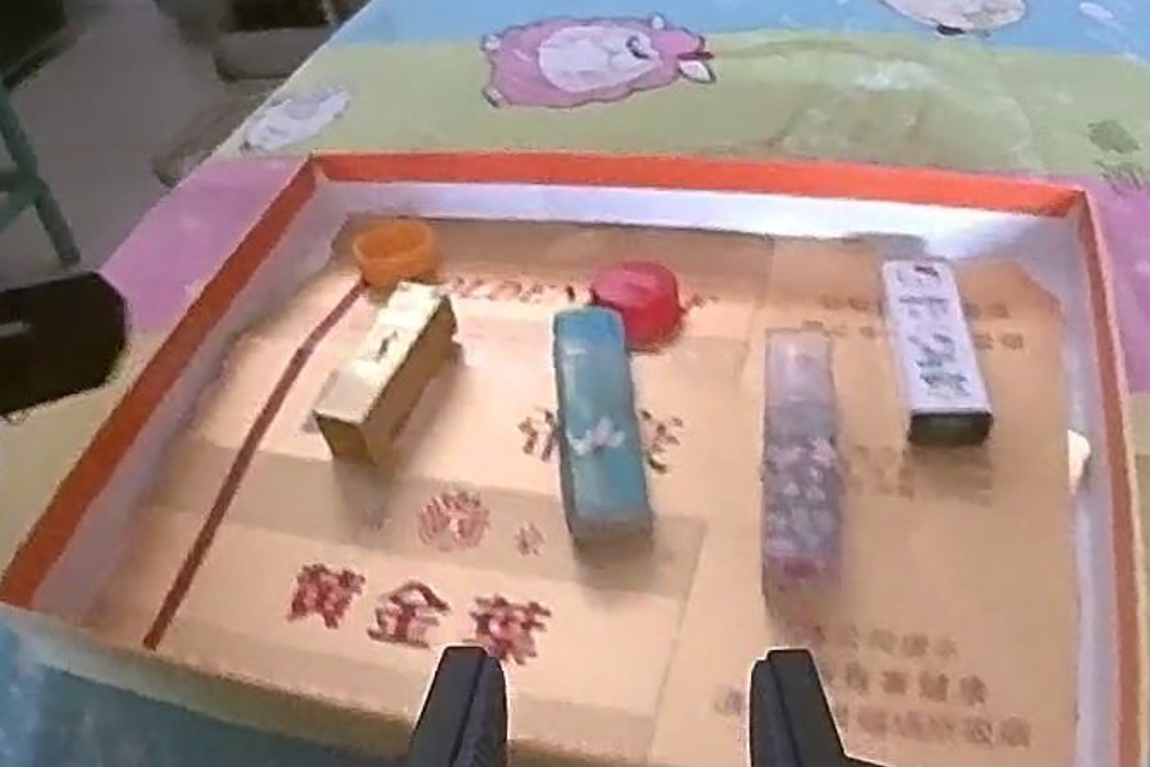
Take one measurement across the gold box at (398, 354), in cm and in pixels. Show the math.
Real size ≈ 6.4 cm
Edges: (333, 455), (441, 291)
Size in the image = √((441 − 333)² + (455 − 291)²) = 196 px
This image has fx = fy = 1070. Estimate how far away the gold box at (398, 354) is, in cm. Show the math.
Depth = focal length × real size ÷ size in the image = 1070 × 6.4 ÷ 196 = 34.9 cm
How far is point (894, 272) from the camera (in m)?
0.345
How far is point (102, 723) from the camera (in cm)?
26.5
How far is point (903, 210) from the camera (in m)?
0.364
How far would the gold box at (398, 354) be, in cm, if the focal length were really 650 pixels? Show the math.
Depth = focal length × real size ÷ size in the image = 650 × 6.4 ÷ 196 = 21.2 cm
